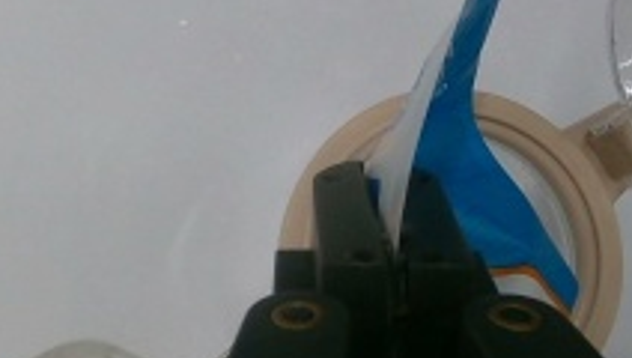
Q1. How far is pixel (350, 25) from pixel (403, 287)? Measure in centimeters. Tell me briefly.
A1. About 18.0 cm apart.

Q2. Pixel (81, 135) is how far from the camera? Measure in centimeters. Tell me briefly.
A2. 23.8 cm, roughly.

Q3. How long would a straight line from pixel (463, 255) to pixel (344, 302) be? Measure in centimeters. Tell me briefly.
A3. roughly 1.8 cm

Q4. Looking at this photo, what's the depth of pixel (463, 255)? Measure in centimeters. Answer in a sentence.
A4. The camera is 8.9 cm from pixel (463, 255).

Q5. Which of pixel (344, 302) or pixel (350, 25) is the shorter distance from the camera? Tell me briefly.
A5. Closer: pixel (344, 302)

Q6. Guess how far pixel (329, 267) is from the lens. Measure in centimeters. Tell me briefly.
A6. Looks like 8.7 cm.

Q7. what is distance of pixel (564, 165) to the camera
Measure in centimeters. Tell me briefly.
A7. Looks like 15.0 cm.

Q8. What's the as-the-crow-flies distance from pixel (329, 267) to pixel (564, 165)? Measure in centimeters. Answer in a sentence.
A8. It comes to 8.6 cm.

